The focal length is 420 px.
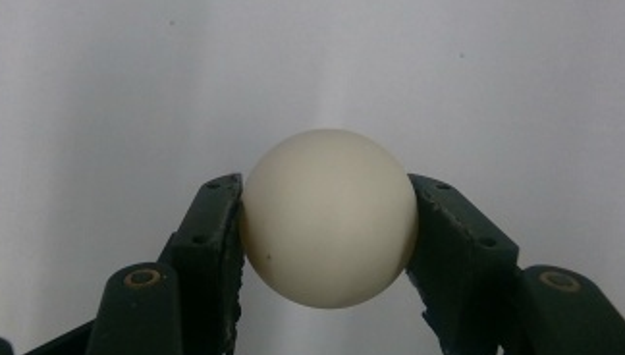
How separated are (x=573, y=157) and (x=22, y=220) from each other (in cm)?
25.1

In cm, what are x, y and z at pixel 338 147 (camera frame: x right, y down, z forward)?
(0.5, -0.6, 8.3)

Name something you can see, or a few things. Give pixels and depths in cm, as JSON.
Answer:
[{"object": "white ball", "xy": [326, 217], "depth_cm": 7.5}]

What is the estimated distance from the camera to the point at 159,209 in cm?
18.7

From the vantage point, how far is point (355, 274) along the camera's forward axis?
7.6cm

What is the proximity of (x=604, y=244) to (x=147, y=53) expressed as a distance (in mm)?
220

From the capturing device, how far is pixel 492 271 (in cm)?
6.5

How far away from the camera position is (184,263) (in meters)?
0.066

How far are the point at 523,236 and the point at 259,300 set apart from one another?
0.122 metres

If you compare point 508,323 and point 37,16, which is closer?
point 508,323

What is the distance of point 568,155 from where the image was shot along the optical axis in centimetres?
19.0

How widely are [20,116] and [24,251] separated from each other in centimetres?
6.3

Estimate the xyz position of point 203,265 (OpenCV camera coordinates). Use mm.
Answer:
(-17, 14, 66)

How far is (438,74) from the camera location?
0.187 metres

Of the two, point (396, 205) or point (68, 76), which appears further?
point (68, 76)

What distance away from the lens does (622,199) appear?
19.1 cm

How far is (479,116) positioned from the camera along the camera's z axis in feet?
0.618
